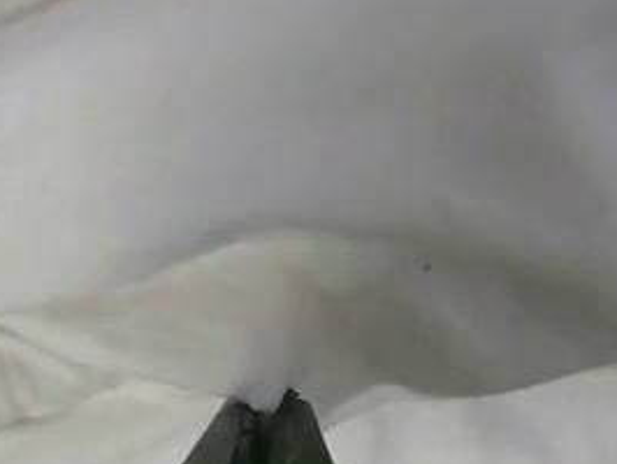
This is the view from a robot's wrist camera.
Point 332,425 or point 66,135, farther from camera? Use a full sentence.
Seen from the camera, of point 332,425 and point 66,135 the further one is point 332,425.
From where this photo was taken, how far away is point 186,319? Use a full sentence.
In camera coordinates, point 186,319 has a depth of 16.2 centimeters.
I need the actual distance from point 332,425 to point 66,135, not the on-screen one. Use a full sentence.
Measured in 3D, the distance from point 332,425 to point 66,135 is 8.3 centimeters.
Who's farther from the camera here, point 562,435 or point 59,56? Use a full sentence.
Given point 562,435 and point 59,56, the farther one from the lens is point 562,435.
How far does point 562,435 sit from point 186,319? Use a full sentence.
The segment joining point 186,319 and point 562,435 has a length of 8.6 centimeters.
